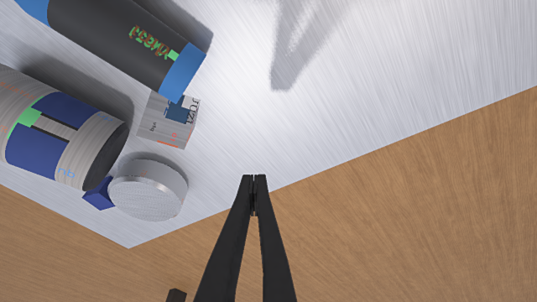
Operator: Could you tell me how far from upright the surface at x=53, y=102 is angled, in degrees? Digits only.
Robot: 2
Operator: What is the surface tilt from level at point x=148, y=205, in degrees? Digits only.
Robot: 0
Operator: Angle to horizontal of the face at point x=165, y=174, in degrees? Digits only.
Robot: 90
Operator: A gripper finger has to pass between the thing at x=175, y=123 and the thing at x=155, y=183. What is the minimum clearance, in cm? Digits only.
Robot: 6.2
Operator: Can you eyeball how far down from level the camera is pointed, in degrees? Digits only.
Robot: 49
